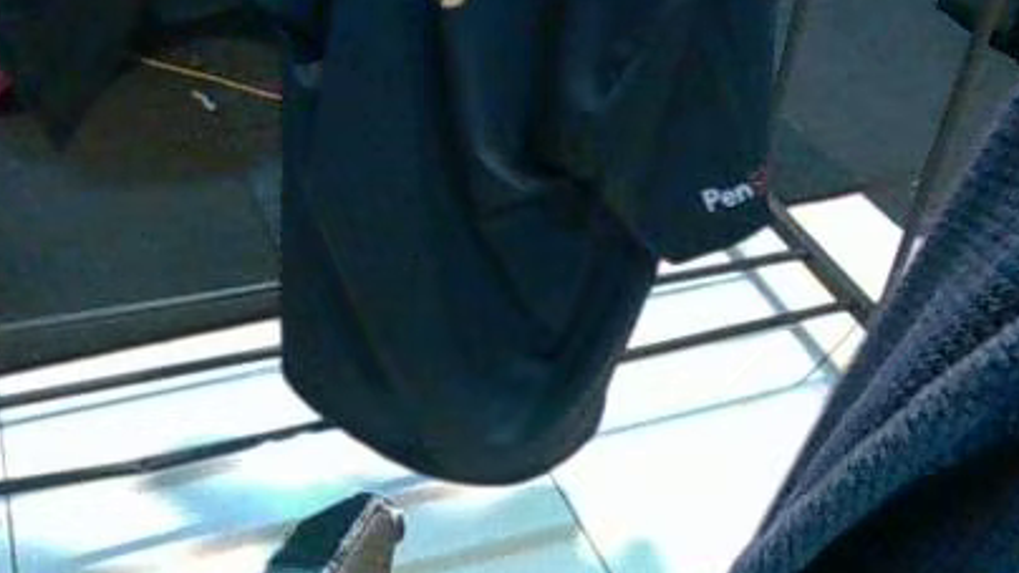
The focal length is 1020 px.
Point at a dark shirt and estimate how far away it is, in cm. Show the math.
Pixel: (493, 114)
Edges: (283, 137), (768, 137)
Apparent size = 768 - 283 = 485 px
Physical size ≈ 34.0 cm
Distance = focal length * physical size / apparent size = 1020 * 34.0 / 485 = 71.5 cm
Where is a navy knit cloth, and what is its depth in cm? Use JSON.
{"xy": [967, 445], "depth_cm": 7.0}
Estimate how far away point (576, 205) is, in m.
0.713
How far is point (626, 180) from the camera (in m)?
0.679
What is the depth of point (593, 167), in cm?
67.2
